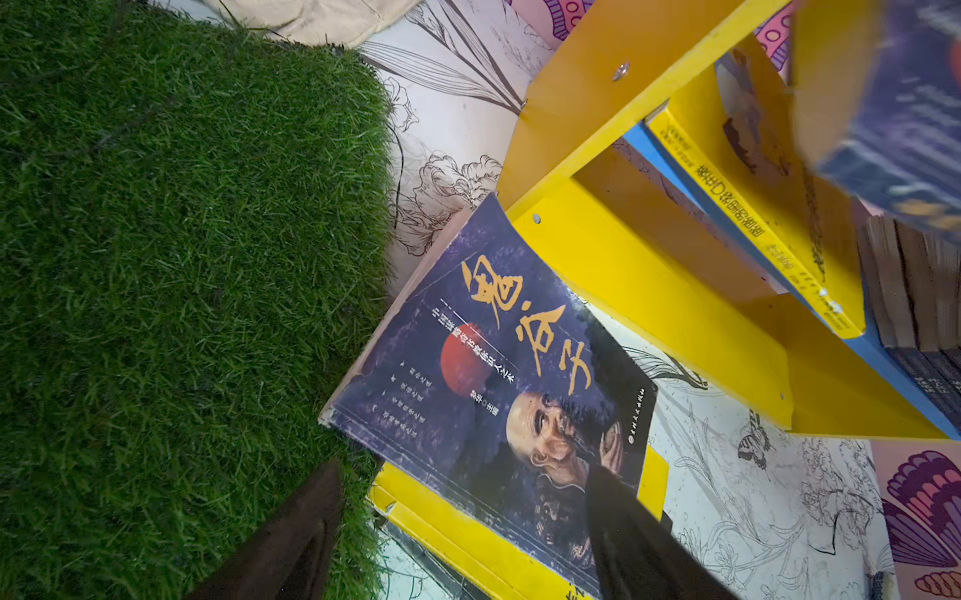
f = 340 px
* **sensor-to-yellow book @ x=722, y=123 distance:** 19.4 cm.
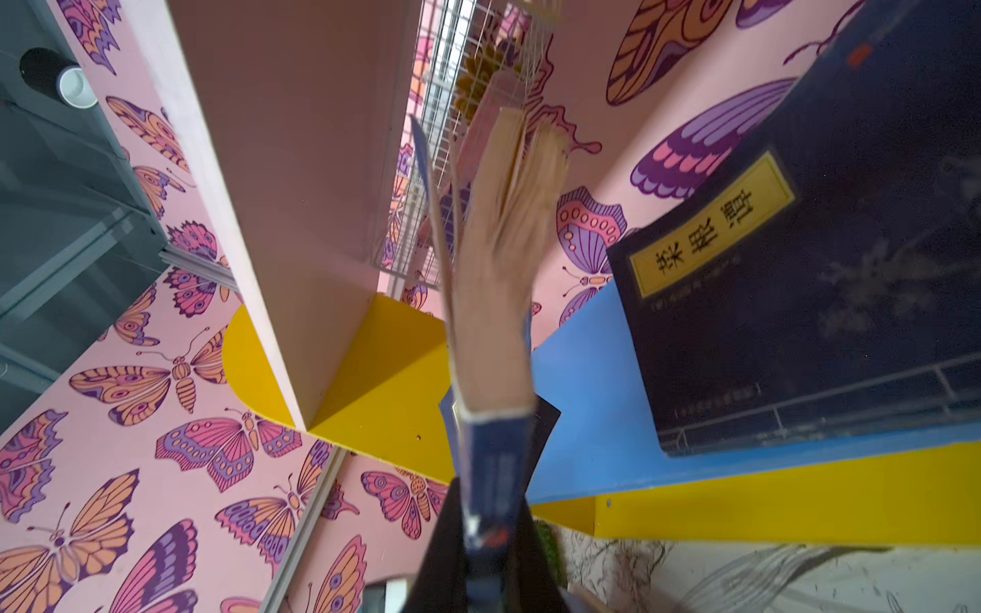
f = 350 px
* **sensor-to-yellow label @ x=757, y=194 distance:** 16.7 cm.
